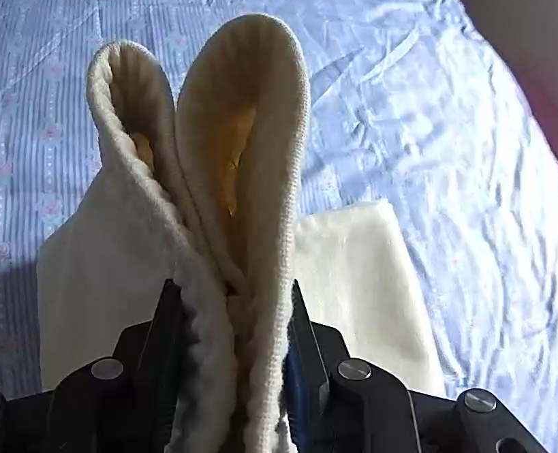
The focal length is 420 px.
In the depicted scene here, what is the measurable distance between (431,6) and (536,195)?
1.616 feet

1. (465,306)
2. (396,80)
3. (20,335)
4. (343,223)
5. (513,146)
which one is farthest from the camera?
(513,146)

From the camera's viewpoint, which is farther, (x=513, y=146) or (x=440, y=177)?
(x=513, y=146)

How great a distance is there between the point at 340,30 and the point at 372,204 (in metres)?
0.344

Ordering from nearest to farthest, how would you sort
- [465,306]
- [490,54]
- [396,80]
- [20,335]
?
1. [20,335]
2. [465,306]
3. [396,80]
4. [490,54]

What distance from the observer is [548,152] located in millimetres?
756

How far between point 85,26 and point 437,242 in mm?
531

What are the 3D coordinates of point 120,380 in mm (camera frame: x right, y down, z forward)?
(-30, 31, 74)

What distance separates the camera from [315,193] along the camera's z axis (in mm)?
477

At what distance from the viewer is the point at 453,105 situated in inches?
26.12

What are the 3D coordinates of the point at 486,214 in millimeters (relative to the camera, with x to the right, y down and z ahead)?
(316, -12, 582)

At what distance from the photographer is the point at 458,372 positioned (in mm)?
458

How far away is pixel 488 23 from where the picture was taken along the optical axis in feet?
5.213

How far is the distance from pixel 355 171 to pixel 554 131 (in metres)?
1.268

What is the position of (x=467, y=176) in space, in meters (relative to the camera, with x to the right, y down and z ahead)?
(0.292, -0.070, 0.597)

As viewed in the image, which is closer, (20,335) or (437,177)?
(20,335)

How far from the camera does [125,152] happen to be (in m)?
0.112

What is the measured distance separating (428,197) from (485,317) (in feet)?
0.598

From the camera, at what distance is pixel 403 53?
673 millimetres

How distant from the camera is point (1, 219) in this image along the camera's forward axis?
13.03 inches

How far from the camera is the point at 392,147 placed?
0.555 meters

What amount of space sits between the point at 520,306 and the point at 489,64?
22.16 inches

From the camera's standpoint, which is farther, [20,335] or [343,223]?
[343,223]
